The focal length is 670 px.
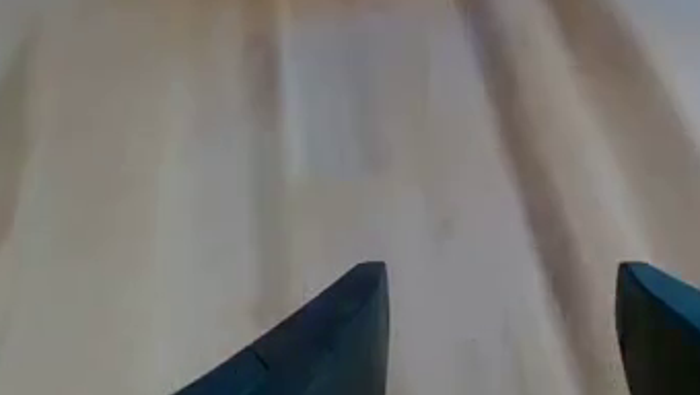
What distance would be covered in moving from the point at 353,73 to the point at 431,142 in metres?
0.05

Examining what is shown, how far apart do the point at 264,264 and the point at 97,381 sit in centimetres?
6.1

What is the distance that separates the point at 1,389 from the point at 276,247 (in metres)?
0.09

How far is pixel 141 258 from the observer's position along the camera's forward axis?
0.24 m

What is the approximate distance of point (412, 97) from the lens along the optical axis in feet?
0.94

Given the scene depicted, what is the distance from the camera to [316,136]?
275 mm

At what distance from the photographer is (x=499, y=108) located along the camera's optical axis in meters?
0.28

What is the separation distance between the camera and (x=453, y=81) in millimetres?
293

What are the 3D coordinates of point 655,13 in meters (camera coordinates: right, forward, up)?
(0.157, 0.322, 0.095)

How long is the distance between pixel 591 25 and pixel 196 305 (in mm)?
225

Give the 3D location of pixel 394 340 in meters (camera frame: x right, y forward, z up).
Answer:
(0.015, 0.221, -0.047)

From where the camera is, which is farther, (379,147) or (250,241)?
(379,147)

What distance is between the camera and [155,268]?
240mm

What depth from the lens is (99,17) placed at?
319mm

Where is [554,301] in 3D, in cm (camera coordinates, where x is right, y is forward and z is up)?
(7.2, 22.8, -3.6)

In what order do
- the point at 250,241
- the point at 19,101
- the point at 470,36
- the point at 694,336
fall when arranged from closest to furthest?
the point at 694,336
the point at 250,241
the point at 19,101
the point at 470,36

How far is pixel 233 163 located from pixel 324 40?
79mm

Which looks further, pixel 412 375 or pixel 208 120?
pixel 208 120

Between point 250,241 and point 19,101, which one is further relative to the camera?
point 19,101

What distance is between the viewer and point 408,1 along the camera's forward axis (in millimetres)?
327

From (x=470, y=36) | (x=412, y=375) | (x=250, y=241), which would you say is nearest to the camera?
(x=412, y=375)

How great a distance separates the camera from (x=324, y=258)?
9.47 inches

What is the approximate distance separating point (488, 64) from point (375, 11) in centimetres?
6.3
